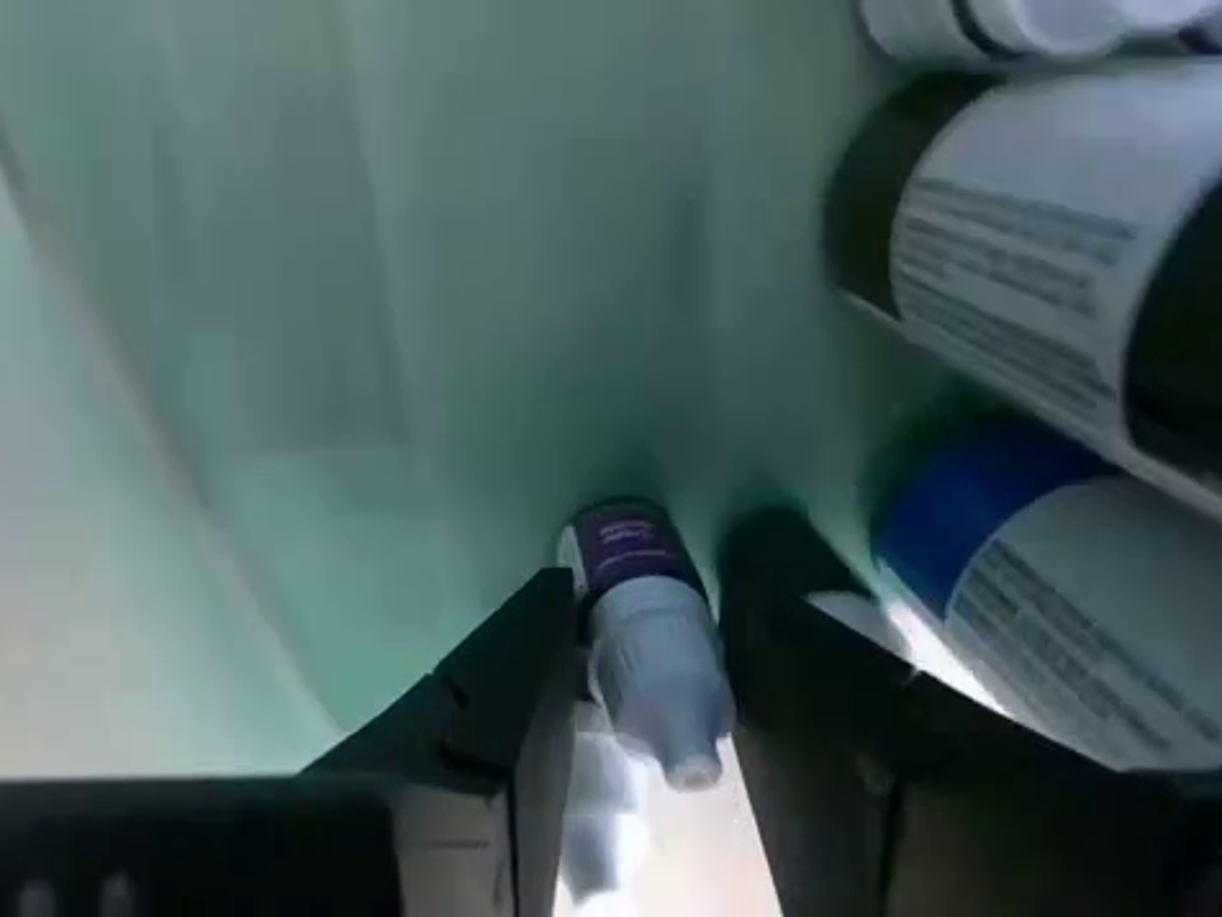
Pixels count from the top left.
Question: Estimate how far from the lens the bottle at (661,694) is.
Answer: 0.090 m

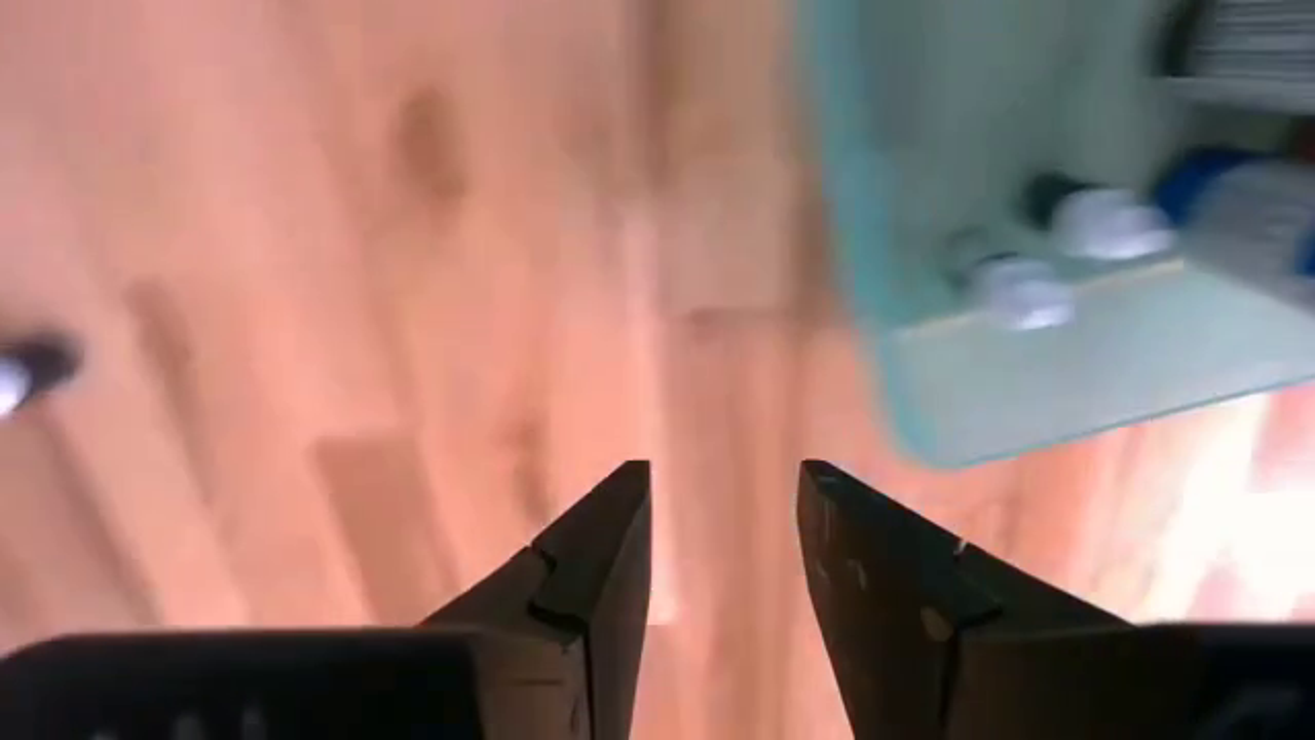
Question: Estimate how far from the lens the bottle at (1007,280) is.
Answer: 0.218 m

